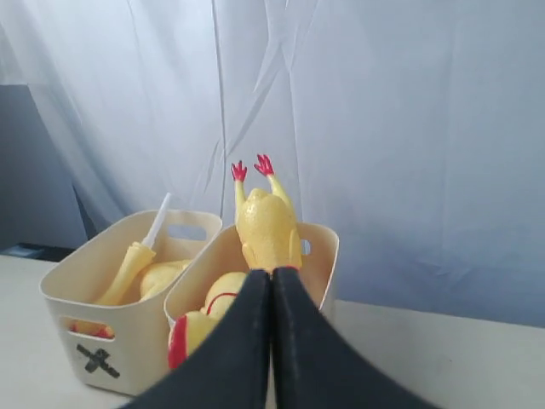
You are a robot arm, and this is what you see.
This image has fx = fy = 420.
Which one's nearer, the surface at (339, 42) or the surface at (186, 179)? The surface at (339, 42)
Depth-wise, which is further back, the surface at (20, 196) or the surface at (52, 313)? The surface at (20, 196)
What's the camera's distance to the surface at (118, 54), in centimeters? About 81.9 centimetres
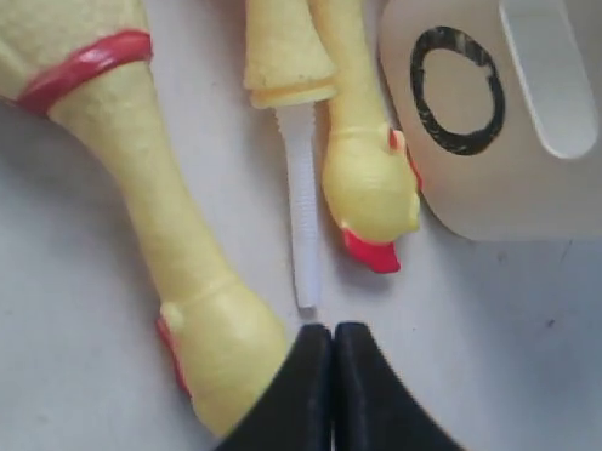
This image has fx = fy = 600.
Which one's nearer, the surface at (208, 79) or the surface at (44, 407)? The surface at (44, 407)
What's the camera's distance to the surface at (249, 86), in centimeters? About 26.0 centimetres
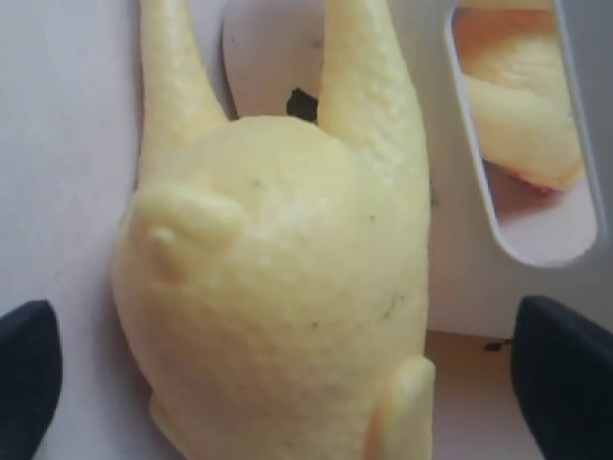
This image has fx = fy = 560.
Which one's nearer, the surface at (424, 316) or the surface at (508, 316)? The surface at (424, 316)
What's the camera's distance to the surface at (434, 354), in centimeters? About 25.8 centimetres
